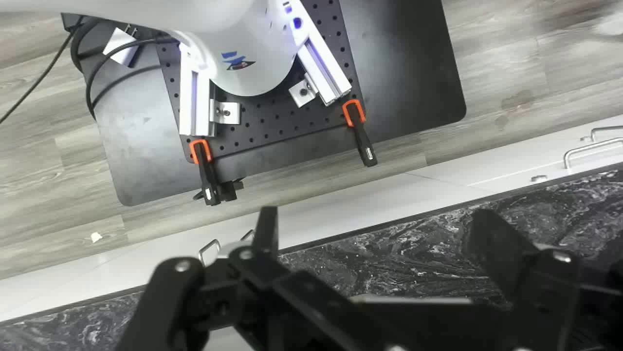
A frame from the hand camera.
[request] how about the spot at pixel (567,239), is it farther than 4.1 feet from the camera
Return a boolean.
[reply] false
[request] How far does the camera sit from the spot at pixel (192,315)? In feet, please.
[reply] 0.3 feet
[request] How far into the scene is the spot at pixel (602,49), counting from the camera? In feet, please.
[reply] 4.3 feet
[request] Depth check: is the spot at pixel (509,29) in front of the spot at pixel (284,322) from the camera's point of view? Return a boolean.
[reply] false
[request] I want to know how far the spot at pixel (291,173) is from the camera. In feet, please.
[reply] 4.5 feet
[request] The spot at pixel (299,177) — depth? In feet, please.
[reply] 4.5 feet
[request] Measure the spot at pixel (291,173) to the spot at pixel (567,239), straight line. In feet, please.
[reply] 3.2 feet
